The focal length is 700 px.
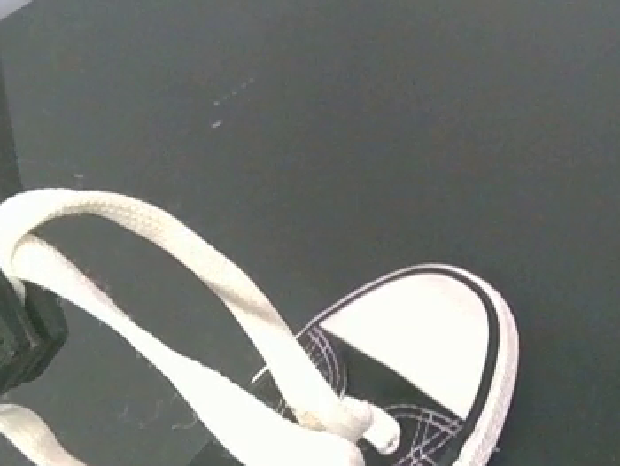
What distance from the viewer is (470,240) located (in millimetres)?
320

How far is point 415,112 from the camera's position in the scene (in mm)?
388

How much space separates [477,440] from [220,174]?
22.2cm

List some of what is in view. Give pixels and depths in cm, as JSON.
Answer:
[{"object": "sneaker", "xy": [422, 341], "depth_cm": 24.5}]

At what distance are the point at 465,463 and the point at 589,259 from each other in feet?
0.394

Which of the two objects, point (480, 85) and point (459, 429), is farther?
point (480, 85)

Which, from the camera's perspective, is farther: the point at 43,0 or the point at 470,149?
the point at 43,0

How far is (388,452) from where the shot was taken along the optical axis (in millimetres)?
221

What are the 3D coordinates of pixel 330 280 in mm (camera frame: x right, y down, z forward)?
(10, 23, 325)

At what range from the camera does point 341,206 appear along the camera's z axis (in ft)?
1.164

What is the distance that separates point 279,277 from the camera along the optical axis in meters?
0.333

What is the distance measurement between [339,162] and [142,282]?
121 millimetres

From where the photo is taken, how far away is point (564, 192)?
0.326 m

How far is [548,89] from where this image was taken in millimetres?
375

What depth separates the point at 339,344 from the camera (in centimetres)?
25.5

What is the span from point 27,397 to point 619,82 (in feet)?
1.101

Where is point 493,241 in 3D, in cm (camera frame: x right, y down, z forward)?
(8.4, 0.4, 31.7)

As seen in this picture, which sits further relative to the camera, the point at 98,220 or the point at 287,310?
the point at 98,220
